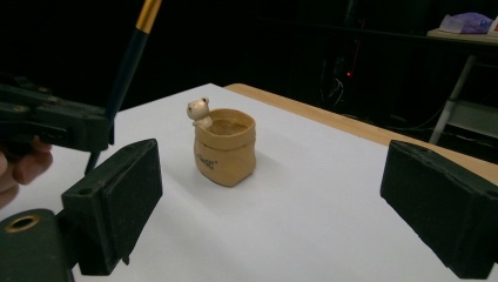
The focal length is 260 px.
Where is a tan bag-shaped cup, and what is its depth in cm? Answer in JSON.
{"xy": [223, 145], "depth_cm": 29.3}
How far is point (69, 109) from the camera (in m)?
0.159
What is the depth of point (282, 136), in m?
0.432
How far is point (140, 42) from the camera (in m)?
0.140
